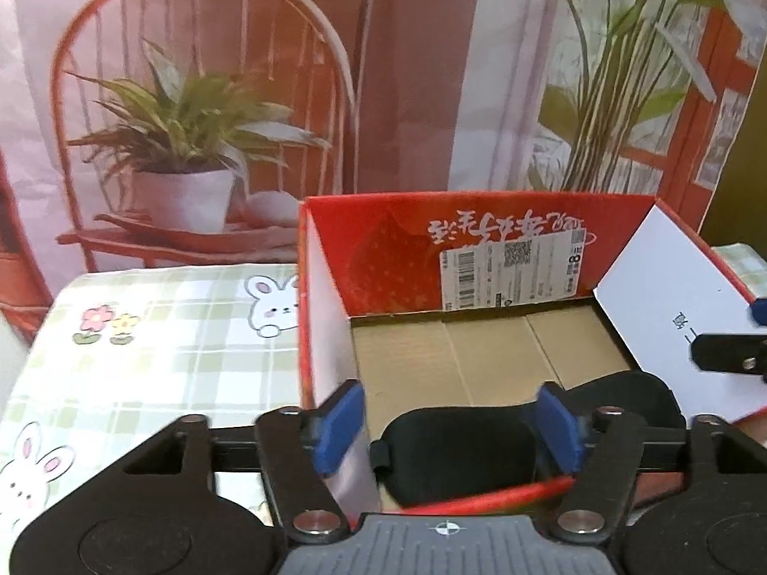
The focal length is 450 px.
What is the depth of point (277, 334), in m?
0.367
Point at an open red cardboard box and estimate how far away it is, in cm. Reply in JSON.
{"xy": [397, 250], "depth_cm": 34.0}
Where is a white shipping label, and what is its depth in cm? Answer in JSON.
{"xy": [511, 277], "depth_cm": 38.5}
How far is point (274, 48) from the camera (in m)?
0.391
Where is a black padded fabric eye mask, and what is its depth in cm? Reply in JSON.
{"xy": [463, 445], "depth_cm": 28.9}
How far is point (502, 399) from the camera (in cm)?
34.0
